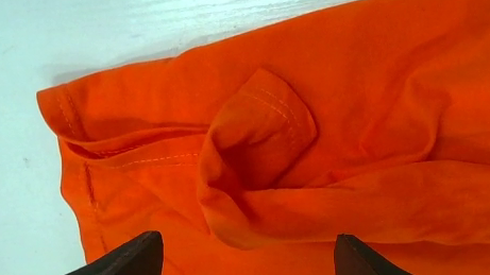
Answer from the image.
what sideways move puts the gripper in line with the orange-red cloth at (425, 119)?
right by 8.2 centimetres
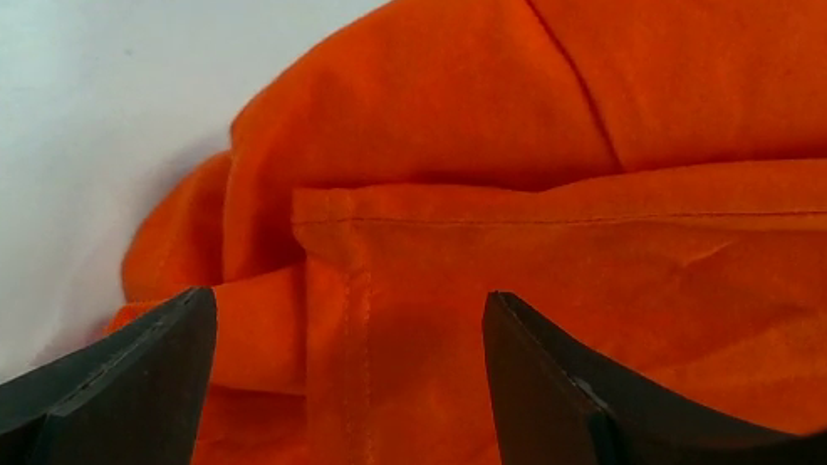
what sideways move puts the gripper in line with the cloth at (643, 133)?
right by 6.1 centimetres
